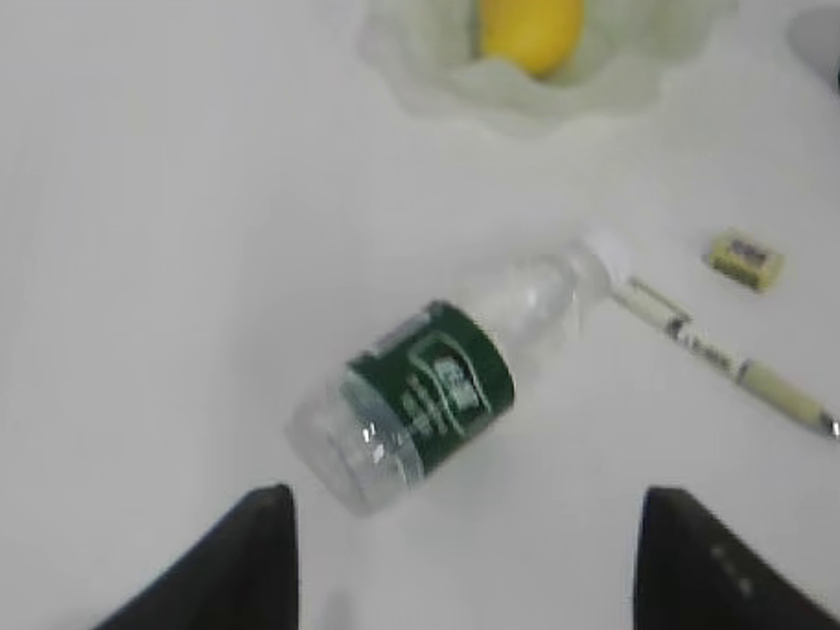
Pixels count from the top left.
**Along the horizontal axis of the image, is the yellow eraser left or right of the bottle?**
right

**Is the width of the bottle under 3cm?**
no

**The yellow eraser stays where it is. Does the bottle need to move up or down in the image to get there?**
up

